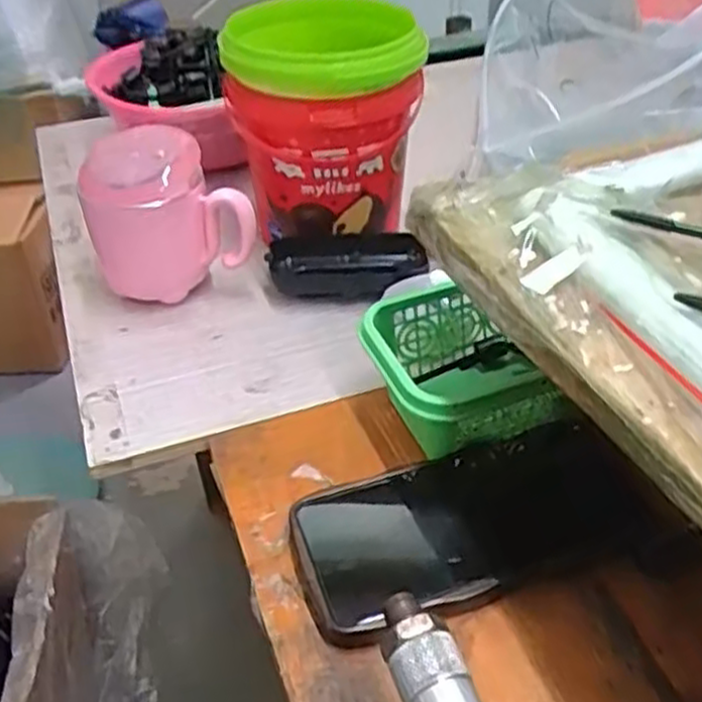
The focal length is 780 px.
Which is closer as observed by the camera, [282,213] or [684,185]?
[684,185]

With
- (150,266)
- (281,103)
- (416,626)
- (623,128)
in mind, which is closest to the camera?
(416,626)

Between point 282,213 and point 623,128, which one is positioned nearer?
point 623,128

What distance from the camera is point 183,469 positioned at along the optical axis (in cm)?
134.0

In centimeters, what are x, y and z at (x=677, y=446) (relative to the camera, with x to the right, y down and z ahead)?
(9.9, 2.9, 23.7)

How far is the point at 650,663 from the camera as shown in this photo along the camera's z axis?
32.9cm

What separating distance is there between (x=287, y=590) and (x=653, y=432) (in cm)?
18.7

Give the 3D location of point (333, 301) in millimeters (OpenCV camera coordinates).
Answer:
(-12, -34, 528)

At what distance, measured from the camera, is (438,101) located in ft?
2.846

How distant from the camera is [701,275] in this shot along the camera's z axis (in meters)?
0.291

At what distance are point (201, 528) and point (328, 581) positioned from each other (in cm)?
101.2

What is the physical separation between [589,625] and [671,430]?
0.137 m

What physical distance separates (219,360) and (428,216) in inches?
7.53

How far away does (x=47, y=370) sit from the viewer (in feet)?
4.897

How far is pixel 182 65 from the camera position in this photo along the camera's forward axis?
621 millimetres

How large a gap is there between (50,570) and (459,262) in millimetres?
506

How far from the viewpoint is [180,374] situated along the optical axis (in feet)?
1.578

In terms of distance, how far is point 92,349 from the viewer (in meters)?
0.499

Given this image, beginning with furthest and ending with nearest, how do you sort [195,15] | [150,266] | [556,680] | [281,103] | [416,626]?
[195,15] > [150,266] > [281,103] > [556,680] > [416,626]

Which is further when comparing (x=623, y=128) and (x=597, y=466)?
(x=623, y=128)

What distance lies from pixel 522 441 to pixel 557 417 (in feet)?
0.073

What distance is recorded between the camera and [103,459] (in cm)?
43.1

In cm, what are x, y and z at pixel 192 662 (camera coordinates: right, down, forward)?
(-25.8, 50.5, 128.4)
